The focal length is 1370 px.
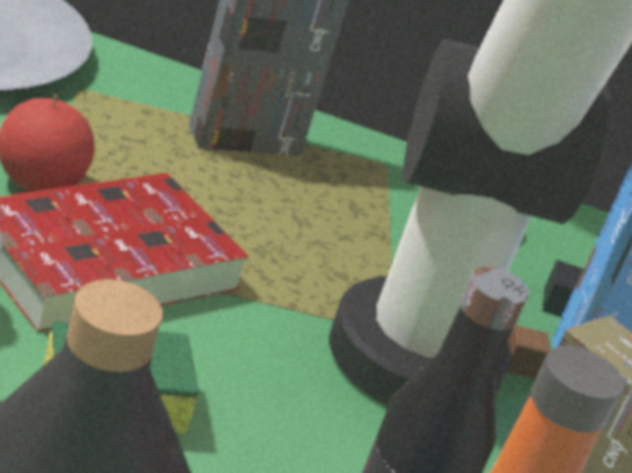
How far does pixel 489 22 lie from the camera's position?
4.673 ft

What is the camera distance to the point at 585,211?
1296 millimetres

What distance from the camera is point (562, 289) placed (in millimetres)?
1115

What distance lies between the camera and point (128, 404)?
46.4 centimetres

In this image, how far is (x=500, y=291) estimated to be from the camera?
0.689 m

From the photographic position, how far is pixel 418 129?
0.914 metres

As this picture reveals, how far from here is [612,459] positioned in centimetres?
74.8

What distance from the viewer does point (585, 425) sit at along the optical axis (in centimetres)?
51.7
